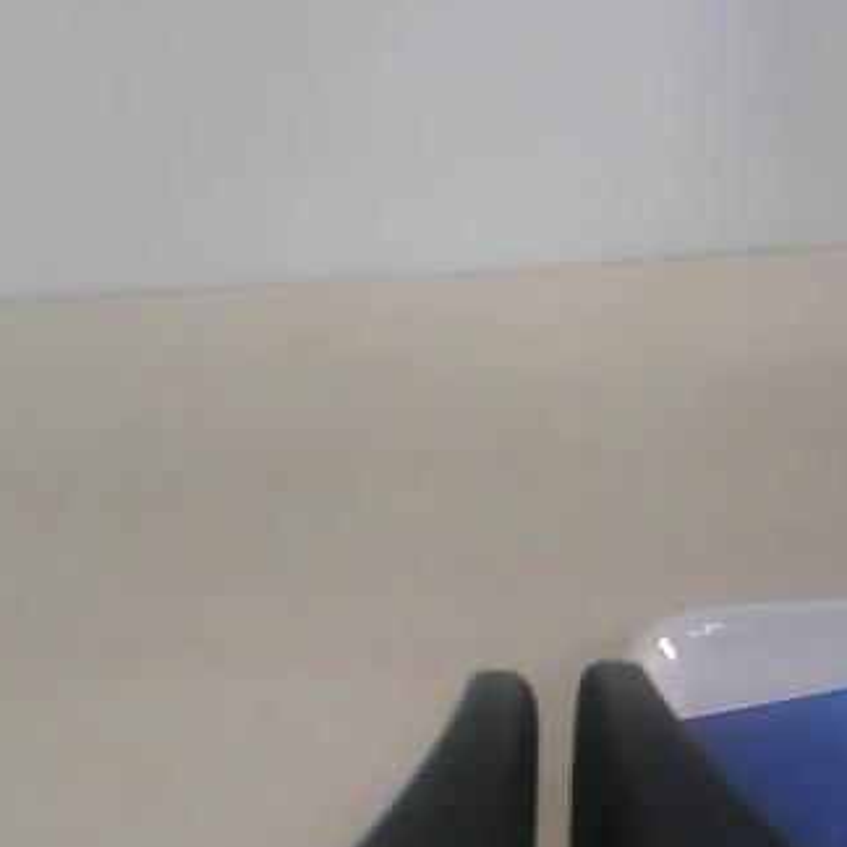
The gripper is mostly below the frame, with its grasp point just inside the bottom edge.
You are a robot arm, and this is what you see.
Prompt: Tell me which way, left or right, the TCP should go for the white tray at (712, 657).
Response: right

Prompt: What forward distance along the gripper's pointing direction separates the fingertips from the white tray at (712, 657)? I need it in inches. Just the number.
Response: 10.4

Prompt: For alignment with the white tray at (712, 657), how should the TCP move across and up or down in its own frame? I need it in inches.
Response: right: 1.9 and down: 5.0

